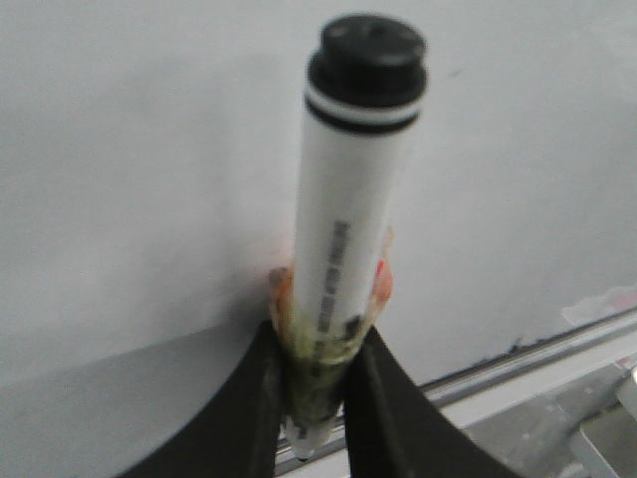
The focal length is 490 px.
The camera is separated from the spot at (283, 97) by 8.9 cm.
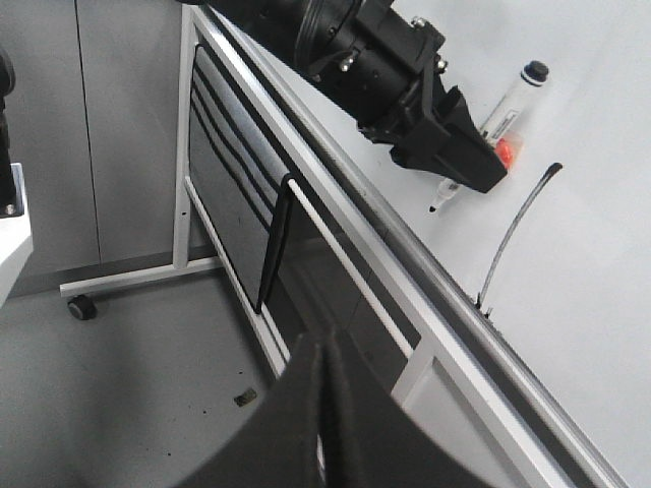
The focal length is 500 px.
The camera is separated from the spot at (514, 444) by 37.5 cm.
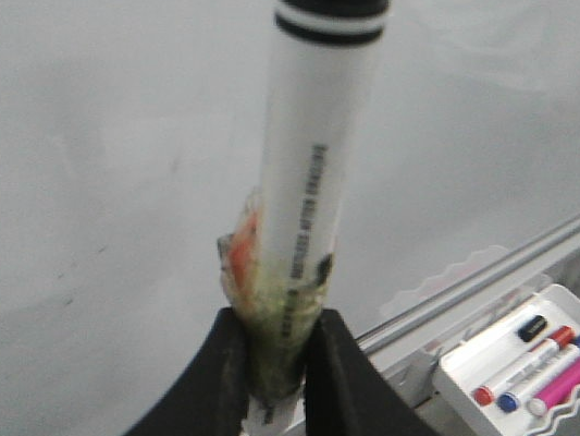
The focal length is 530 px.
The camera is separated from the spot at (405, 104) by 21.1 cm.
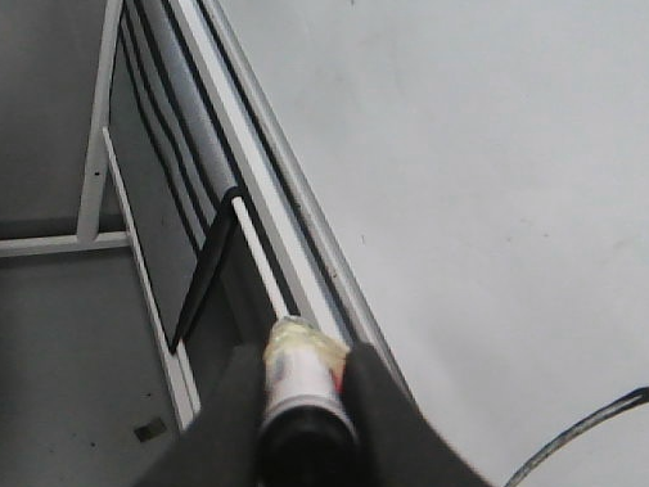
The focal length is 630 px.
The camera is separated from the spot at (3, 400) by 107.4 cm.
